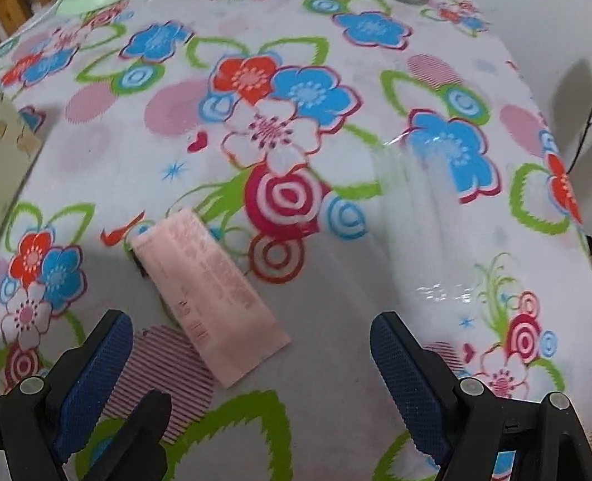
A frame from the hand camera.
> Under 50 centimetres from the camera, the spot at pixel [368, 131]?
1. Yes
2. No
1.
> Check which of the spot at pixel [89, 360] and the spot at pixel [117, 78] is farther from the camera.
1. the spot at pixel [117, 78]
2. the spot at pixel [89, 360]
1.
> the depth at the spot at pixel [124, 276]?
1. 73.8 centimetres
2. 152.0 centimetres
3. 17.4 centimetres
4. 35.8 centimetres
3.
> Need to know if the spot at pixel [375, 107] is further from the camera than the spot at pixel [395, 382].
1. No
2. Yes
2.
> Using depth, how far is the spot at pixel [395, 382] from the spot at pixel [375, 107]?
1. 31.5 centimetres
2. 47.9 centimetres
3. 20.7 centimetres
3.
